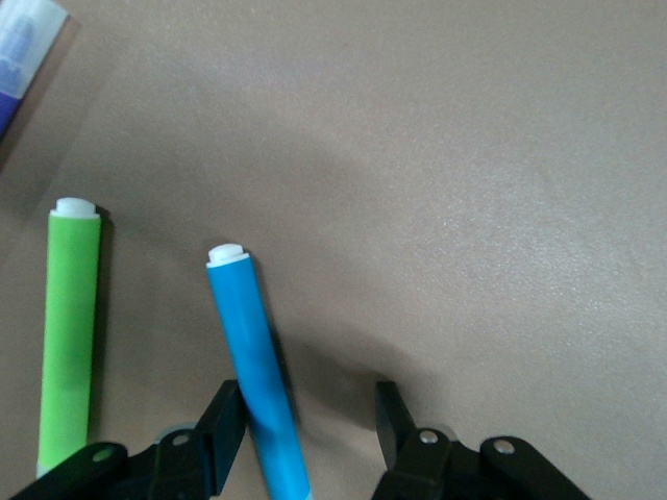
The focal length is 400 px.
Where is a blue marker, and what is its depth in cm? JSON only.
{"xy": [232, 278], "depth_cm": 13.4}
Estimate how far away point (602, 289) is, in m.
0.141
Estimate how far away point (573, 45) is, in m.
0.133
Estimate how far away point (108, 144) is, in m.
0.141
